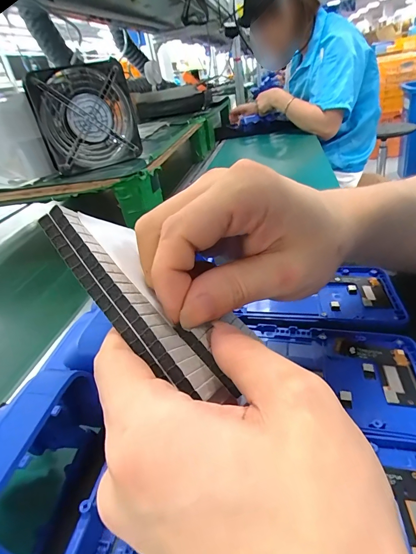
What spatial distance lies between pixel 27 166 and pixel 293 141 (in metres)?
0.805

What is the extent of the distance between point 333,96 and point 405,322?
97.9cm

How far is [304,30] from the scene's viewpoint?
1.142 meters

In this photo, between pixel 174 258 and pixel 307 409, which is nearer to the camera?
pixel 307 409

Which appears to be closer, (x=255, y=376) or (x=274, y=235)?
(x=255, y=376)

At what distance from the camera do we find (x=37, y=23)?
3.047ft

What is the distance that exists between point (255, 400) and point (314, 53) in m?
1.203

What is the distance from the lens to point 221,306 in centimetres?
15.0

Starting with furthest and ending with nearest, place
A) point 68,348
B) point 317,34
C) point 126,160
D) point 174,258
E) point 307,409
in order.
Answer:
point 317,34 > point 126,160 > point 68,348 > point 174,258 > point 307,409

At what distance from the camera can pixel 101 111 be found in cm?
53.5

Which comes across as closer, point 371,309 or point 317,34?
point 371,309

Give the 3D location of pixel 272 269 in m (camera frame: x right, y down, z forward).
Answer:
(0.030, -0.003, 0.155)

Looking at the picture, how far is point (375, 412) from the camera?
18.5 cm

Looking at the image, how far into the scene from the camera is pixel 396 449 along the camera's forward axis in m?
0.168

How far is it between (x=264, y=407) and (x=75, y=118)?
1.828ft

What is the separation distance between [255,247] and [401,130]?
8.073ft

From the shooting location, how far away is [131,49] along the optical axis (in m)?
1.594

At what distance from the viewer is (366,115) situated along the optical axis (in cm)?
111.6

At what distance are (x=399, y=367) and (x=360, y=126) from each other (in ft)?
3.768

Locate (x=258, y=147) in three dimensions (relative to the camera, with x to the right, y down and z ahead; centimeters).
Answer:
(15.9, -40.9, 103.9)

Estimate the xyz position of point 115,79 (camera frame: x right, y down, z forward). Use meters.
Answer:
(-0.148, -0.317, 0.529)

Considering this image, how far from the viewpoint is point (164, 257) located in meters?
0.139

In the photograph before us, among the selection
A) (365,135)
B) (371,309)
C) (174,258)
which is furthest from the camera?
(365,135)
